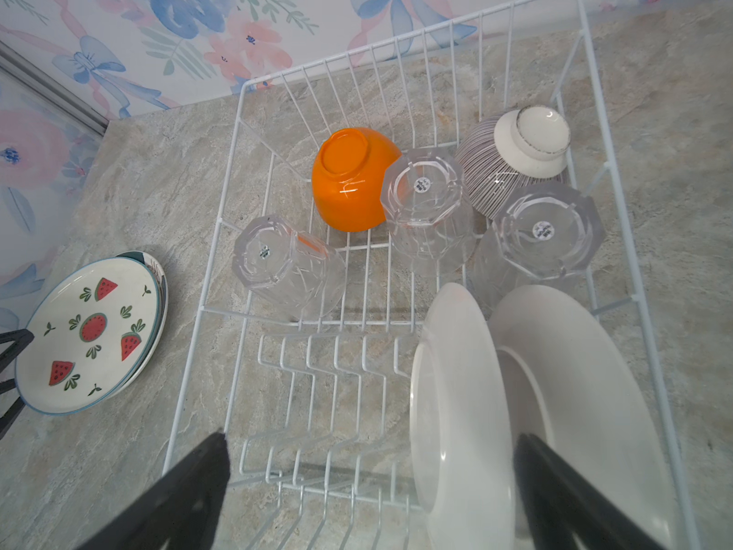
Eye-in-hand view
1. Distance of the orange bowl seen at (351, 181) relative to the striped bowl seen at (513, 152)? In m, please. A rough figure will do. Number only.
0.15
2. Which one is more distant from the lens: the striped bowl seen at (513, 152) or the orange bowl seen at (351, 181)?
orange bowl
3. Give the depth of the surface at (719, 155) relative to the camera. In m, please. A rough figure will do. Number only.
0.28
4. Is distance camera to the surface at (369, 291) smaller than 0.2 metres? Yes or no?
no
